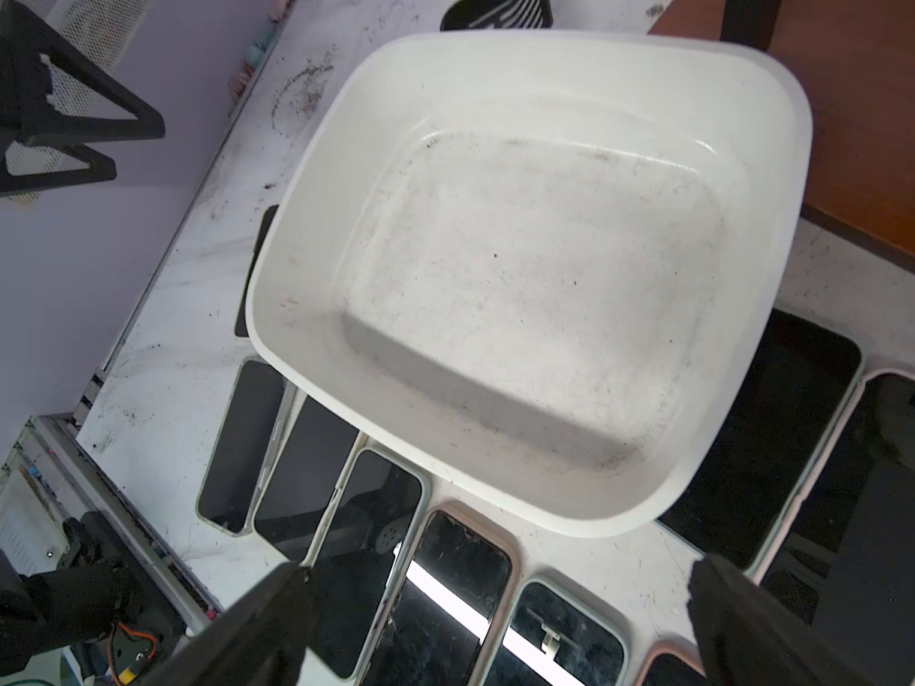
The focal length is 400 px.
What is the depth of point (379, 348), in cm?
36.3
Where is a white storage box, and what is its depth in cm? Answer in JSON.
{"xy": [529, 243], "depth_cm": 33.7}
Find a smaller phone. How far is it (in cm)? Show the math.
Location: (421, 665)
Opposite edges: (390, 610), (481, 648)
Size in pixels = √((481 − 390)² + (648 − 610)²) = 99 px
Actual size ≈ 7.2 cm
Depth = focal length × actual size ÷ size in pixels = 400 × 7.2 ÷ 99 = 29.1 cm
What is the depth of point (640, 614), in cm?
25.0
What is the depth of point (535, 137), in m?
0.359
